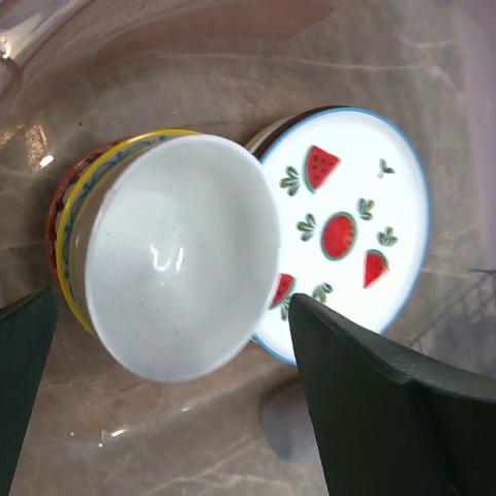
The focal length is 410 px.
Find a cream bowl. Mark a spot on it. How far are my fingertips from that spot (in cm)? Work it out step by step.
Where the fingertips would meet: at (171, 298), depth ≈ 14.9 cm
Cream bowl: at (181, 271), depth ≈ 26.1 cm
Forward = object depth - fingertip depth = 26.1 - 14.9 = 11.2 cm
Right of the fingertips ≈ 0.2 cm
Down from the fingertips ≈ -0.4 cm
Straight-line distance = √(forward² + right² + down²) = √(11.2² + 0.2² + (-0.4)²) = 11.2 cm
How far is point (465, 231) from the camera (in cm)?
50.7
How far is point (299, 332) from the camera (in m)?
0.134
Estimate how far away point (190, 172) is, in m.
0.227
